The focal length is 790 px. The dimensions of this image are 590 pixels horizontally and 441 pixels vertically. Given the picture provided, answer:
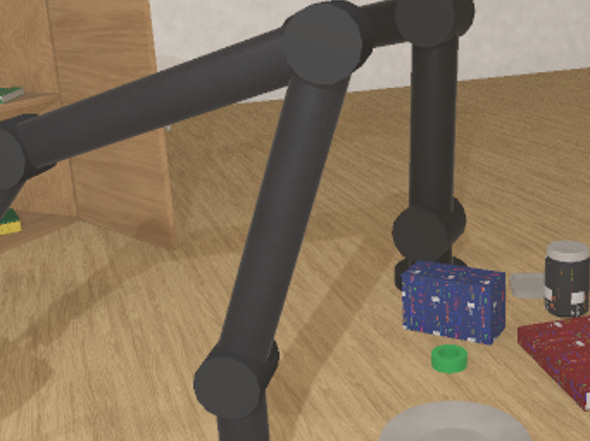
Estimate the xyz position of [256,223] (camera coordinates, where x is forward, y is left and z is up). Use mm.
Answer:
(717, 34, -2)

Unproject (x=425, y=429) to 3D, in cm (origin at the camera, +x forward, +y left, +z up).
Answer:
(96.9, -16.0, -25.7)

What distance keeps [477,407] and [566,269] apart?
33.9 centimetres

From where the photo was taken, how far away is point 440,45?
124.6 cm

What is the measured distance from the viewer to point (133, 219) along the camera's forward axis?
1780mm

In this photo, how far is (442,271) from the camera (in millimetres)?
1223

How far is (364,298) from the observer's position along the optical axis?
1.381 metres

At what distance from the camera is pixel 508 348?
116.1cm

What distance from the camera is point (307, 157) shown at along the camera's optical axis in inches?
26.85

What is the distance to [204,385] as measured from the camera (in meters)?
0.762

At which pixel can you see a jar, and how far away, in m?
(566, 279), 1.217 m

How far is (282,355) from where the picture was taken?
1.203m
